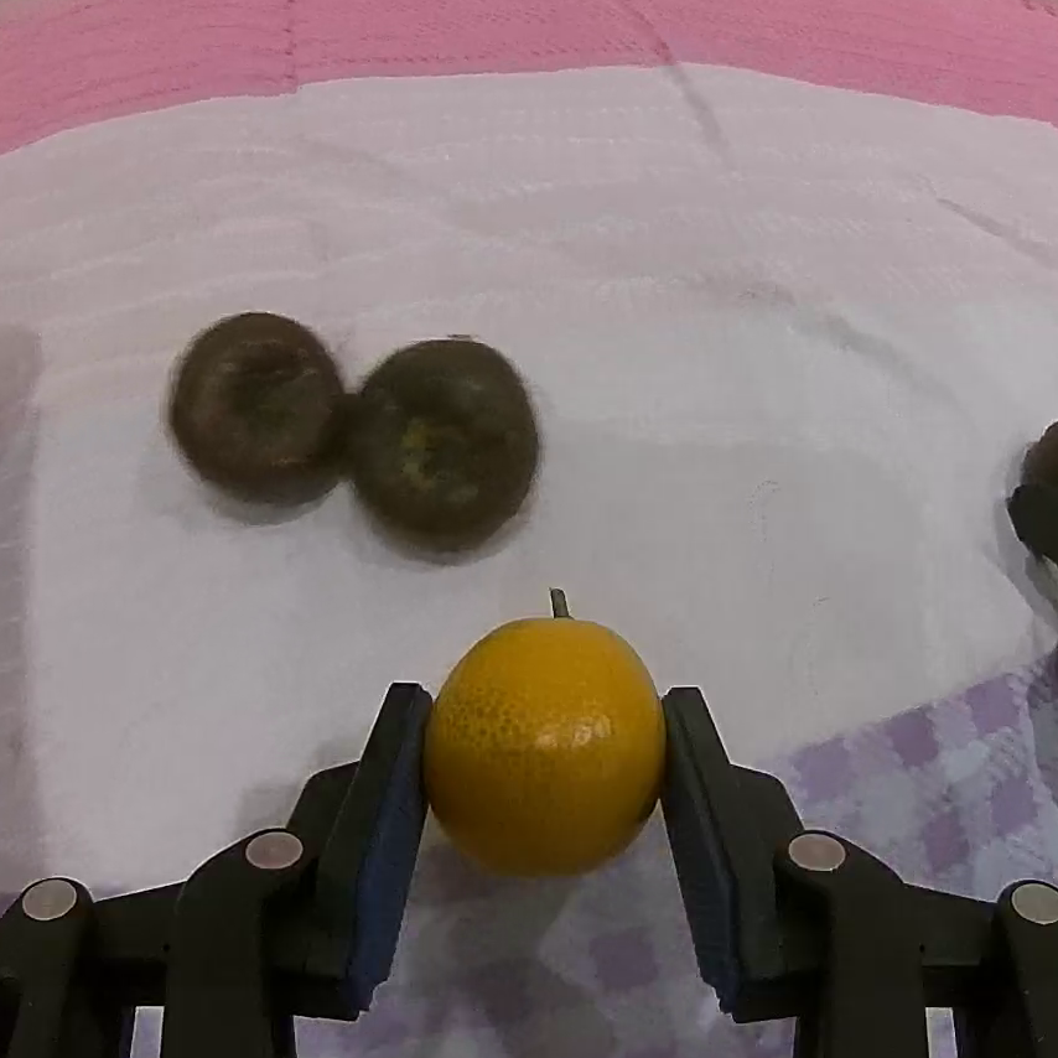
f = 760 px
The picture puts the orange at x=540, y=762 at a depth of 9.9 centimeters.
A gripper closing on the orange at x=540, y=762 needs an opening of about 3.4 centimeters.
